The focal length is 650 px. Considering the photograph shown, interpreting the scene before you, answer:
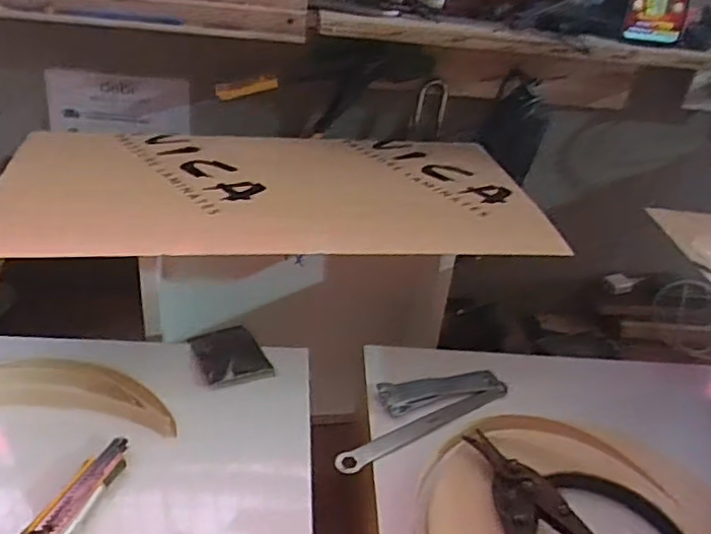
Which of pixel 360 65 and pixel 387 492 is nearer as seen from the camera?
pixel 387 492

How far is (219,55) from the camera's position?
3.175 ft

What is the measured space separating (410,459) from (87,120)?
29.56 inches

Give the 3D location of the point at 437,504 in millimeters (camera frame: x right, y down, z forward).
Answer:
(70, 205, 561)

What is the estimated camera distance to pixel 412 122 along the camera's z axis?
40.77 inches

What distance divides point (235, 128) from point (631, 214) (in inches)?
28.15

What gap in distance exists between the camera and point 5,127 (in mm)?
984

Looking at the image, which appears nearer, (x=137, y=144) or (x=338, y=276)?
(x=137, y=144)

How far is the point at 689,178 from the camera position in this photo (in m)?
1.100

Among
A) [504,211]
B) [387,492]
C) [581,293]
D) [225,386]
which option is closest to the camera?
[387,492]

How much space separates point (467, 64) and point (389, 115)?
14.5 cm

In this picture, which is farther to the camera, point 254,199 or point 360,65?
point 360,65

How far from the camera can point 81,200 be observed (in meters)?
0.674

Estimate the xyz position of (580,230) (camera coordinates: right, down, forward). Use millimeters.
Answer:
(425, -68, 1244)

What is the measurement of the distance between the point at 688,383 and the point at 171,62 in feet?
2.719

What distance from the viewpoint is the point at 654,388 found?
79.9 centimetres

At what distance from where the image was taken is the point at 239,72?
0.973 meters

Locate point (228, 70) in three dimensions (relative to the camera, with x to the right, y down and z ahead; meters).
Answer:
(-0.193, -0.297, 0.975)

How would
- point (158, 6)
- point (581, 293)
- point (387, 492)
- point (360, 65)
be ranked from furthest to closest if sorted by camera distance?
point (581, 293)
point (360, 65)
point (158, 6)
point (387, 492)

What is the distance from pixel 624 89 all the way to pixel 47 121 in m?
0.915

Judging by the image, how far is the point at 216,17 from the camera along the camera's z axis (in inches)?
33.30

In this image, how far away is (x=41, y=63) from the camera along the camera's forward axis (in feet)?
3.150

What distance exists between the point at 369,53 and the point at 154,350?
20.24 inches
